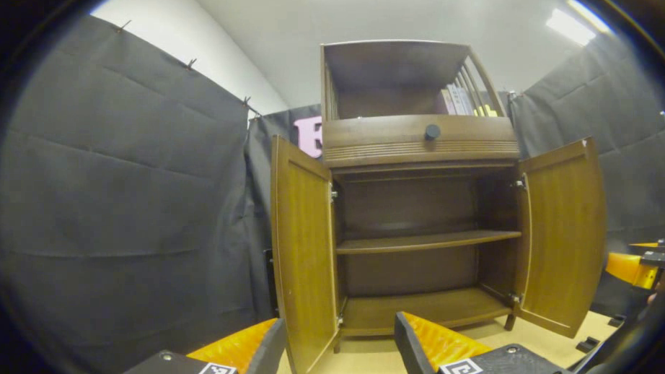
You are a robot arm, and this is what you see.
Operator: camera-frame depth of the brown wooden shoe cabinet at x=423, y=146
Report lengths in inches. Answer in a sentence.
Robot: The camera is 22.5in from the brown wooden shoe cabinet at x=423, y=146.
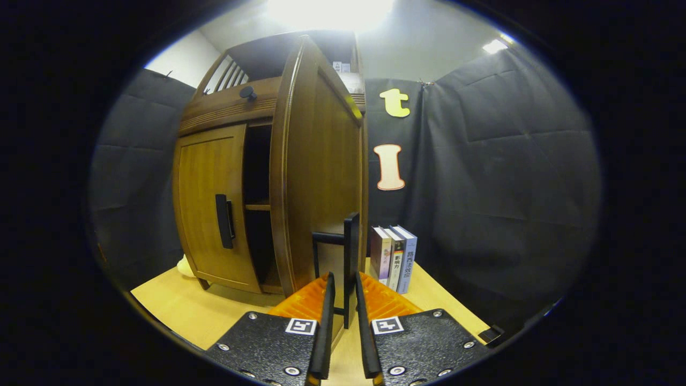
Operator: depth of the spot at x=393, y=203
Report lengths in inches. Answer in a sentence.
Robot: The camera is 41.4in from the spot at x=393, y=203.
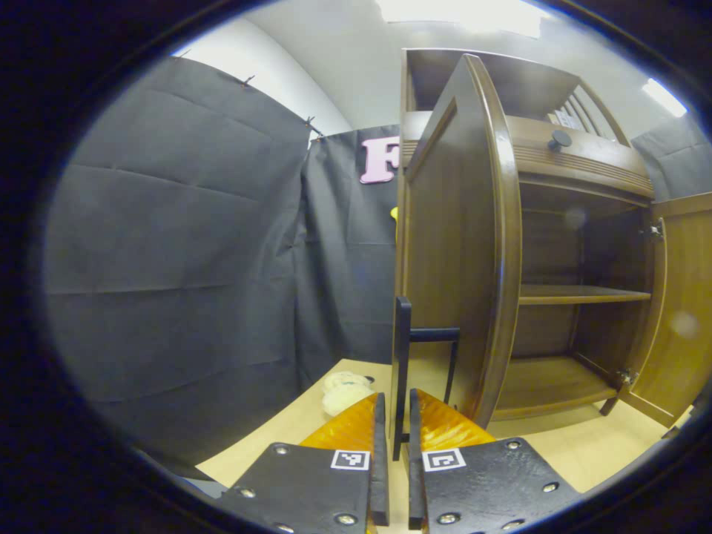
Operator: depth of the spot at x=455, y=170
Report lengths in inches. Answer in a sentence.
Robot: The camera is 4.3in from the spot at x=455, y=170.
